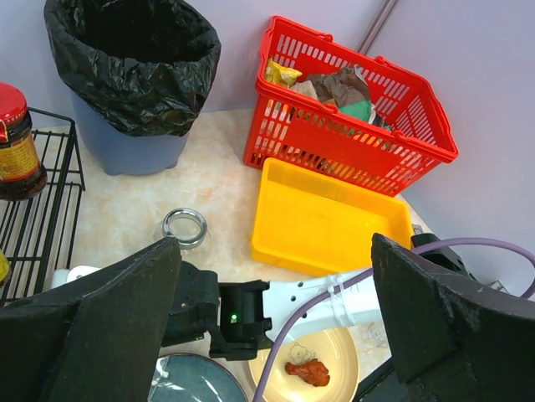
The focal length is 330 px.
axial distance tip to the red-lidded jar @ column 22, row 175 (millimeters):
185
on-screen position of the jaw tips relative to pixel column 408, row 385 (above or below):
above
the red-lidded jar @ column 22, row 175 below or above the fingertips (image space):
above
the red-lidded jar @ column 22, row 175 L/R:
left
